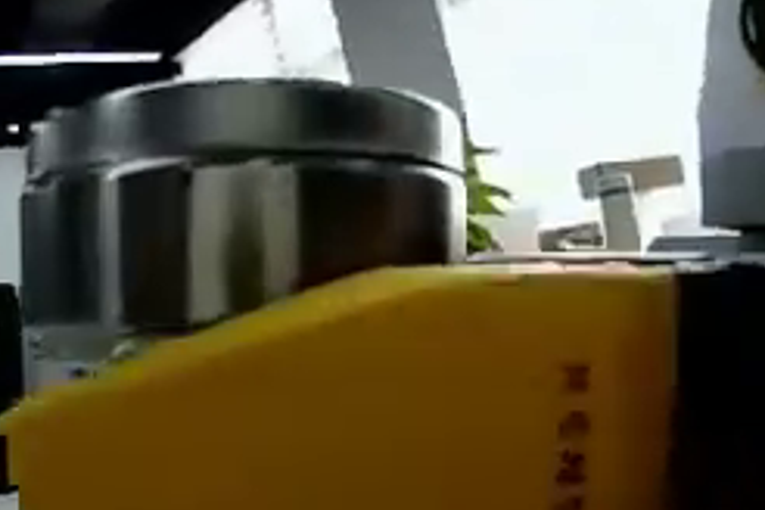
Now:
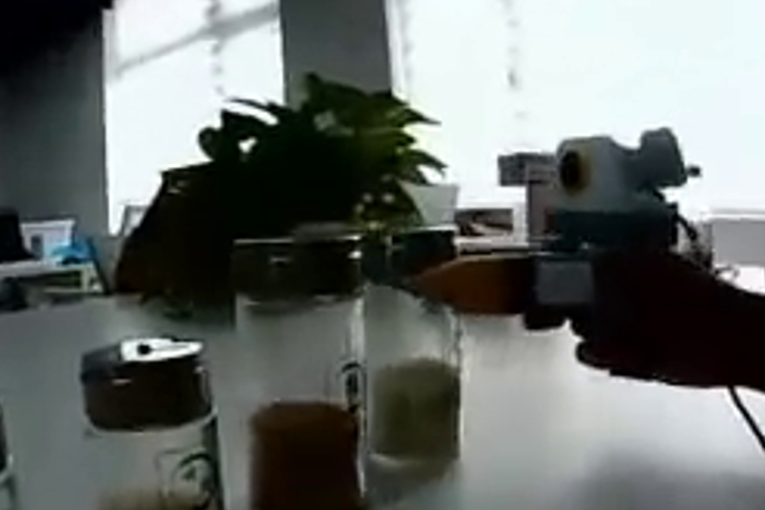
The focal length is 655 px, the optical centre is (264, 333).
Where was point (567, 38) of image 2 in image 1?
[624, 36]
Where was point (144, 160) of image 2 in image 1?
hidden
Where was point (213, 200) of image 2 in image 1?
hidden
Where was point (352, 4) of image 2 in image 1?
[414, 39]
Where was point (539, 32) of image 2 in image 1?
[596, 35]
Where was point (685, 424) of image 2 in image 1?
hidden
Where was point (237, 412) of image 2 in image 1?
hidden
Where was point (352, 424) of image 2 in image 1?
hidden
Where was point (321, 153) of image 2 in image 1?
hidden
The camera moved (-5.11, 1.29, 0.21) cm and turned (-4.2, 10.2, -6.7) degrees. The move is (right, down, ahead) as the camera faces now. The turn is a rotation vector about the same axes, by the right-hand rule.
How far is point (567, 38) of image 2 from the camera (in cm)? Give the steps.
Same point in image 1: (624, 36)
Lens distortion: too large to triangulate
Depth: about 206.3 cm
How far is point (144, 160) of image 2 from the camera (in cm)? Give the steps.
Same point in image 1: hidden, so can't triangulate
Depth: about 397.0 cm
